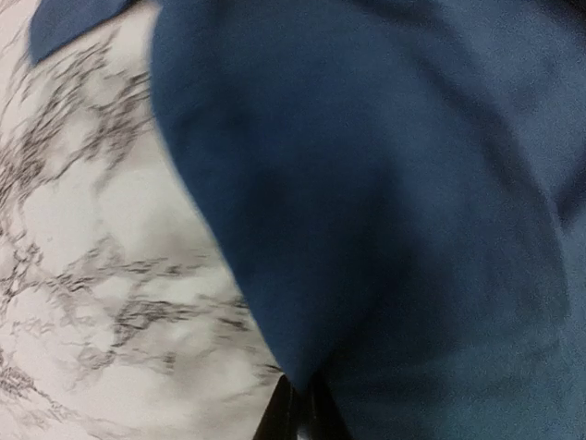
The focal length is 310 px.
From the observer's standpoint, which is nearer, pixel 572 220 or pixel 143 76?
pixel 572 220

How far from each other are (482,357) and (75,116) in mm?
176

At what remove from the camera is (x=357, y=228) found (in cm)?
8.7

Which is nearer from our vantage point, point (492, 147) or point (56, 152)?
point (492, 147)

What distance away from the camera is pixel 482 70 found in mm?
78

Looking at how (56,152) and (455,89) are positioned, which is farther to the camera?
(56,152)

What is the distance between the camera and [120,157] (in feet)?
0.32

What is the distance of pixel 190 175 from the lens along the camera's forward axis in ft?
0.31

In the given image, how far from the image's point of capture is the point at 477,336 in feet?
0.27

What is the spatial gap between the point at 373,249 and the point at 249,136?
4.9 cm

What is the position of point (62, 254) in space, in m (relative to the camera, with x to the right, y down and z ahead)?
(-0.099, 0.014, 0.108)

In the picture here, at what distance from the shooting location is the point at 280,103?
3.50 inches

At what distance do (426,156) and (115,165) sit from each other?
10.4cm

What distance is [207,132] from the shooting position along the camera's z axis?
92 mm

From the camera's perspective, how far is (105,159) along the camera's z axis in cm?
10.0

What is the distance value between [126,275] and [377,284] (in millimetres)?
87

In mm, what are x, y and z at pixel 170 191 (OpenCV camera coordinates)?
(-40, -9, 96)

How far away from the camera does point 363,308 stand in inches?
3.47

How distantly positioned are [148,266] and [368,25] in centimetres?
10.8

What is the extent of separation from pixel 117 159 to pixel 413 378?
0.12 m

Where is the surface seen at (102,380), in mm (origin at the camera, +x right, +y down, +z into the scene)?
(-86, 71, 109)
